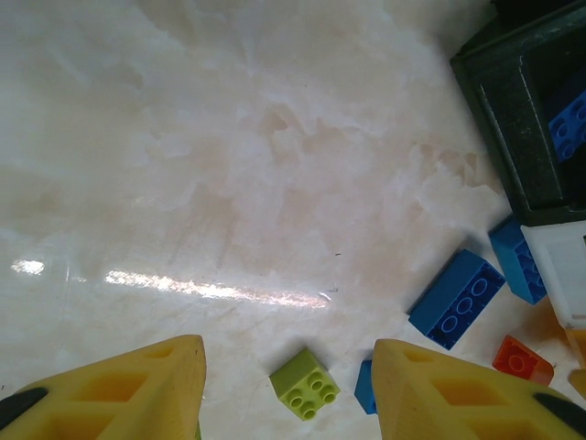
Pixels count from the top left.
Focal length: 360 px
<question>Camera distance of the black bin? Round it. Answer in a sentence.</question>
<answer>Along the camera's viewing axis, the black bin is 18 cm out.</answer>
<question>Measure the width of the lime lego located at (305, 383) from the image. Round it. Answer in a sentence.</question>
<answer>From the image, the width of the lime lego located at (305, 383) is estimated at 3 cm.</answer>
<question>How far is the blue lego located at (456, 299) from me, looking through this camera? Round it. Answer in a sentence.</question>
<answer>The blue lego located at (456, 299) has a depth from the camera of 23 cm.</answer>
